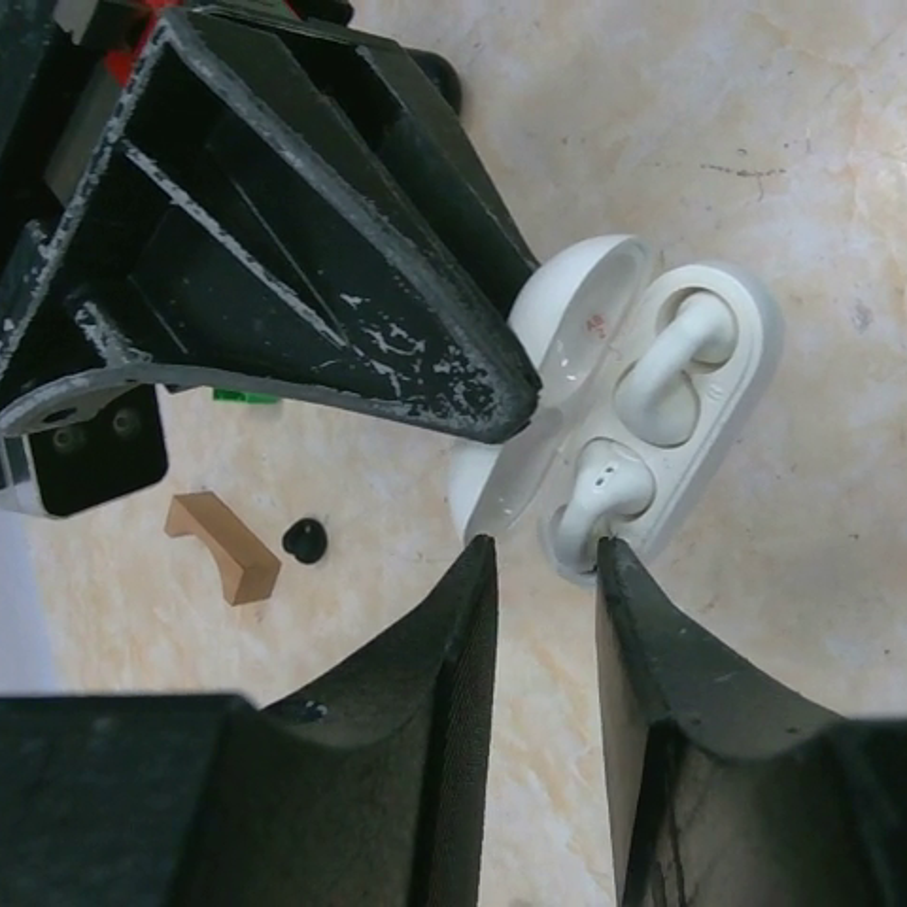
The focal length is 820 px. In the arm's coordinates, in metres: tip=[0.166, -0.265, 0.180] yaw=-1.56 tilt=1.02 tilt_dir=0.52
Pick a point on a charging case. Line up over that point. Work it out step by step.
Charging case: pixel (747, 341)
Where the gripper would land: (842, 500)
Gap right in the image ≈ 0.035 m (as if seen from straight overhead; perspective puts the point's pixel left of the landing spot)
Gap up in the image ≈ 0.039 m
Image right, in the arm's axes = (cos(yaw), sin(yaw)) = (cos(-1.56), sin(-1.56)) = (0.011, -1.000)
Image up, in the arm's axes = (-sin(yaw), cos(yaw)) = (1.000, 0.011)
Move = gap right × image right + gap up × image up = 0.035 × (0.011, -1.000) + 0.039 × (1.000, 0.011) = (0.039, -0.035) m
New position = tip + move = (0.166, -0.265) + (0.039, -0.035) = (0.205, -0.300) m
Length of the move = √(0.039² + (-0.035)²) = 0.052 m
Lined up before the move (within 0.02 m)? 0.052 ≥ 0.02, so no
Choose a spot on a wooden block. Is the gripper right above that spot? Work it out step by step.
Wooden block: pixel (223, 545)
Where the gripper would land: (842, 500)
Gap right in the image ≈ -0.320 m
Gap up in the image ≈ -0.040 m
Image right, in the arm's axes = (cos(yaw), sin(yaw)) = (cos(-1.56), sin(-1.56)) = (0.011, -1.000)
Image up, in the arm's axes = (-sin(yaw), cos(yaw)) = (1.000, 0.011)
Move = gap right × image right + gap up × image up = -0.320 × (0.011, -1.000) + (-0.040) × (1.000, 0.011) = (-0.044, 0.320) m
New position = tip + move = (0.166, -0.265) + (-0.044, 0.320) = (0.122, 0.055) m
Length of the move = √((-0.044)² + 0.320²) = 0.323 m
Lined up (within 0.02 m)? 0.323 ≥ 0.02, so no
